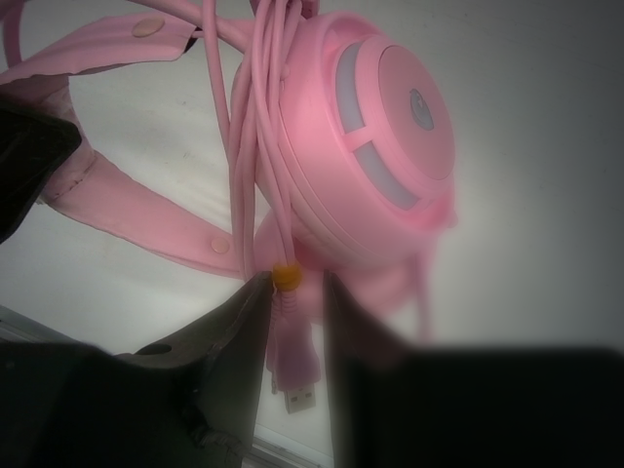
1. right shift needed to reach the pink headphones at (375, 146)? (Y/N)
Y.
